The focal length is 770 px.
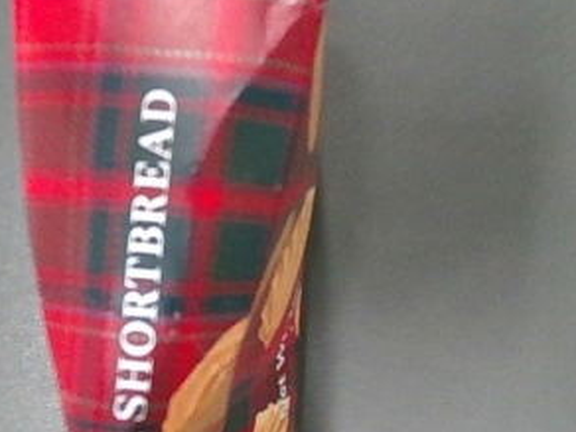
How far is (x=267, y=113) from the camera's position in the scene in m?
0.095

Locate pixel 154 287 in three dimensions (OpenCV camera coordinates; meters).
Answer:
(-0.016, 0.009, 0.093)

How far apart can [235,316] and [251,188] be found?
17 millimetres

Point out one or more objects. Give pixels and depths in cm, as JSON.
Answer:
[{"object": "red cookie box", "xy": [166, 243], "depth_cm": 9.3}]

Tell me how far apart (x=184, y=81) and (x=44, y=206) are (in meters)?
0.024

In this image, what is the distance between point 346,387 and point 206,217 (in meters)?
0.151

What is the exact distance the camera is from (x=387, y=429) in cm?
23.4

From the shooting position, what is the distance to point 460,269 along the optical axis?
233mm

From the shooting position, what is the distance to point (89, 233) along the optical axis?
0.306 feet

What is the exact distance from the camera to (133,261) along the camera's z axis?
0.305 ft

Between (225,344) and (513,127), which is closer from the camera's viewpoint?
(225,344)

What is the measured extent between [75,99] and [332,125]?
141 millimetres

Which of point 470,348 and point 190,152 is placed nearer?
point 190,152

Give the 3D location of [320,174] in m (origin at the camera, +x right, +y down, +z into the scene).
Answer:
(0.009, -0.012, 0.229)

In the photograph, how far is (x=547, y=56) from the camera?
0.232m

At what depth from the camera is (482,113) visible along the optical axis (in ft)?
0.758

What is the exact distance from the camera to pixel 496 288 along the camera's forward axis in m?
0.234

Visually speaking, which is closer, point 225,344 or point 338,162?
point 225,344
